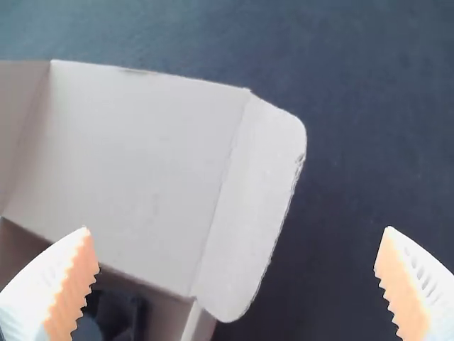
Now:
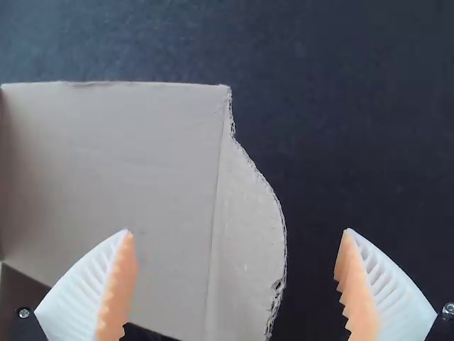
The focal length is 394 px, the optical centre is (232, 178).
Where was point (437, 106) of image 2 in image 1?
[393, 142]
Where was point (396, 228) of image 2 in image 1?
[350, 234]
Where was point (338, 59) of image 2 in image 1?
[313, 96]
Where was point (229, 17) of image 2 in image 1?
[225, 49]
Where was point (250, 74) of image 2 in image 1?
hidden
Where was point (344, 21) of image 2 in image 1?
[322, 66]
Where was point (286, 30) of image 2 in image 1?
[272, 67]
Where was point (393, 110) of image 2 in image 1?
[355, 141]
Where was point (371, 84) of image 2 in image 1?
[338, 118]
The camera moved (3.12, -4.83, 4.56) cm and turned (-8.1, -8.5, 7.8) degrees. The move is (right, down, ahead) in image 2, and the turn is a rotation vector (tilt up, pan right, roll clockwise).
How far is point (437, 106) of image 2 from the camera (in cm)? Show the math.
Match in image 1: (393, 142)
Lens distortion: too large to triangulate
Depth ≈ 26.7 cm
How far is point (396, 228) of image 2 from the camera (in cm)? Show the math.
Match in image 1: (350, 234)
Lens distortion: too large to triangulate
Depth ≈ 25.4 cm
